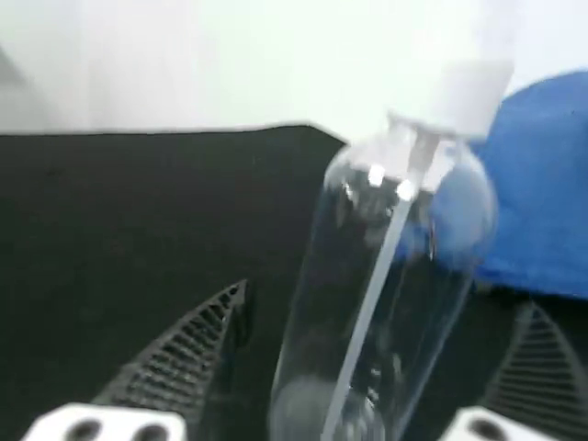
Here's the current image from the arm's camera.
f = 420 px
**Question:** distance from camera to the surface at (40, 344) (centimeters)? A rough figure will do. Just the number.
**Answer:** 14

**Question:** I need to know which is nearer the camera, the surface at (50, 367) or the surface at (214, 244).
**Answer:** surface at (50, 367)

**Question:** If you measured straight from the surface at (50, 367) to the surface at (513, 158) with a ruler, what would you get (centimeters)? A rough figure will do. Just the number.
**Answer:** 21

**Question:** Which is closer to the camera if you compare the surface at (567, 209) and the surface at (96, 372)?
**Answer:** surface at (96, 372)

